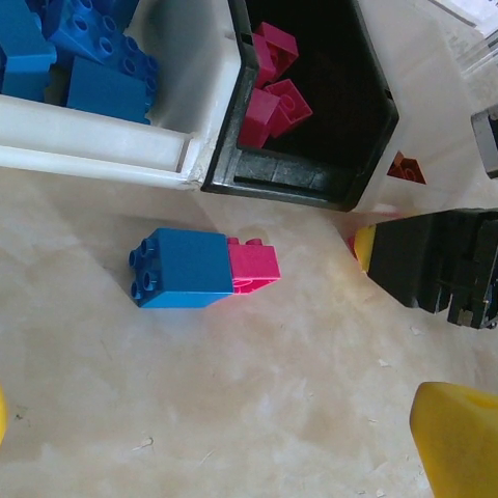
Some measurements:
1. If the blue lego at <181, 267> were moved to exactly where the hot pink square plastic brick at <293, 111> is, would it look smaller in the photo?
yes
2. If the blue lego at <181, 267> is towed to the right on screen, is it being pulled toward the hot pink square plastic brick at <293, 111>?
yes
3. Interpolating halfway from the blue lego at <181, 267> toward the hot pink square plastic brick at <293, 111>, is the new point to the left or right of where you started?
right
